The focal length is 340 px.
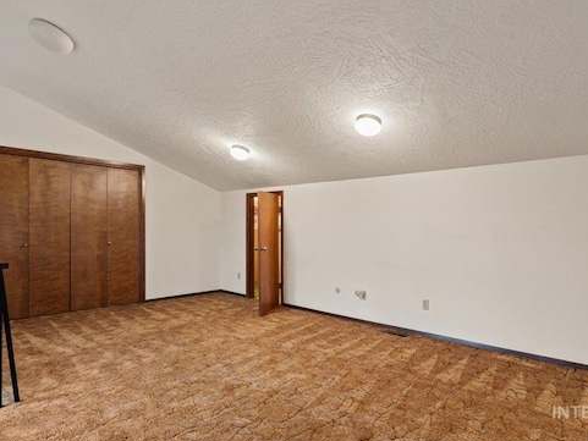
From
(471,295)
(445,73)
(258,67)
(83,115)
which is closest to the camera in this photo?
(445,73)

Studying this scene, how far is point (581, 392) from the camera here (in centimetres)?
240

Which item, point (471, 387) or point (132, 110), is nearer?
point (471, 387)

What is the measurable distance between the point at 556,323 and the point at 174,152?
5.01m

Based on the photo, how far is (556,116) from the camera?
2.43 meters

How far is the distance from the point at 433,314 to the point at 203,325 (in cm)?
276

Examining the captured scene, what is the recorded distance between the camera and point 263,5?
6.93ft

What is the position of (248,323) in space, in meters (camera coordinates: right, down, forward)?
(-0.57, 1.32, 4.36)

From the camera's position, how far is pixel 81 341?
146 inches

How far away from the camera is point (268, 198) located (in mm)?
4933

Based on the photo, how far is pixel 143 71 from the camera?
3.19 meters

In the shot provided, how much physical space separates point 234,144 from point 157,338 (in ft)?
7.94

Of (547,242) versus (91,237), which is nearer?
(547,242)

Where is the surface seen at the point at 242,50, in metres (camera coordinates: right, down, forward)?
(-0.38, -1.29, 2.57)

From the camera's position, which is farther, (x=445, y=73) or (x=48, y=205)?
(x=48, y=205)

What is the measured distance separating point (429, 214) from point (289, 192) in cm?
223

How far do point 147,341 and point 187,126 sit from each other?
97.2 inches

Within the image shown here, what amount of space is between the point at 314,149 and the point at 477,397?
277 cm

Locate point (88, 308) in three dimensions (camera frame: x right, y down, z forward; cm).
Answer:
(-300, 129, 511)

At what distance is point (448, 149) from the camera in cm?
320

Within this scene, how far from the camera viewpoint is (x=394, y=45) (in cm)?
212

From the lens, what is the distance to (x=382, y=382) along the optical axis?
2.62 meters

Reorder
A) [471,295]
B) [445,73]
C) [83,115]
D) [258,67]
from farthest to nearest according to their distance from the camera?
1. [83,115]
2. [471,295]
3. [258,67]
4. [445,73]
